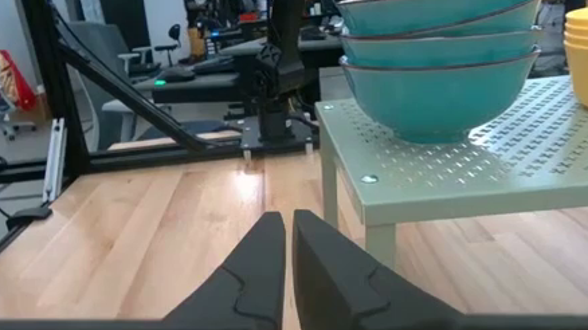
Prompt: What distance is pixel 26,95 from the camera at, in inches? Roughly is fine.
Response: 176

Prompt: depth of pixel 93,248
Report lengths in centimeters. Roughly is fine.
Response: 50

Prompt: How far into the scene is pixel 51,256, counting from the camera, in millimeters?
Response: 494

